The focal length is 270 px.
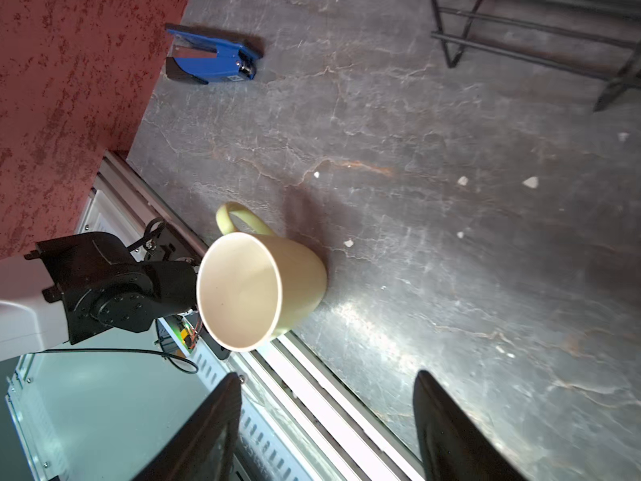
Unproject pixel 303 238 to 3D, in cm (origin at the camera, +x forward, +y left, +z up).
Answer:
(30.0, 1.9, 0.2)

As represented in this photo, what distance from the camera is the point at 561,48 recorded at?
0.204 m

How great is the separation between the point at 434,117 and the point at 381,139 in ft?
0.164

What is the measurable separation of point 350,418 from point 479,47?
33.9 cm

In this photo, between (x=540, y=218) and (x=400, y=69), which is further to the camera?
(x=400, y=69)

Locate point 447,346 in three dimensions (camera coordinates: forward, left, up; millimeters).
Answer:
(233, -110, -85)

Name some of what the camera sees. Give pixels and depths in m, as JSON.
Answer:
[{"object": "bright glare", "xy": [363, 329], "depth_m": 0.266}]

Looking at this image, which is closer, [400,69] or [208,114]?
[400,69]

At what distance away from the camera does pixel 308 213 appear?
29.8 centimetres

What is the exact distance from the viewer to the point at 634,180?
0.605 feet

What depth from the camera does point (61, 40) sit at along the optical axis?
1.219 feet

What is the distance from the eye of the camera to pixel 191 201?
38.0cm

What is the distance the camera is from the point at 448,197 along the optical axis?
9.30 inches

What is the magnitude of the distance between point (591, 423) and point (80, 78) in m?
0.695

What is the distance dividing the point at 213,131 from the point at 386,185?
0.825ft

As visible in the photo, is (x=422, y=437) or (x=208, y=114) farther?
(x=208, y=114)

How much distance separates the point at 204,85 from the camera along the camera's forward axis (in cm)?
37.7

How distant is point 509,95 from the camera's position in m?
0.218
